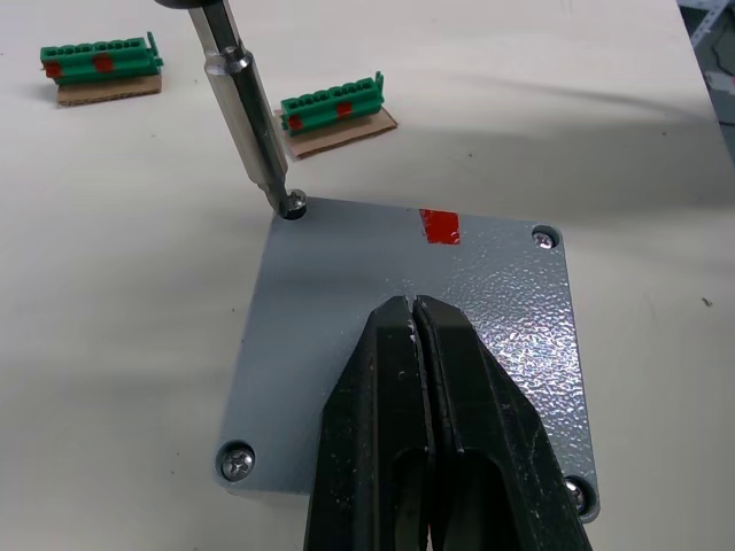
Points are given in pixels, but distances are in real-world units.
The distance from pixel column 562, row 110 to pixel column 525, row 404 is 20.8 cm.
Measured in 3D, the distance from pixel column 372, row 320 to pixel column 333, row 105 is 13.3 cm.
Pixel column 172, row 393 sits 14.8 cm from the camera.
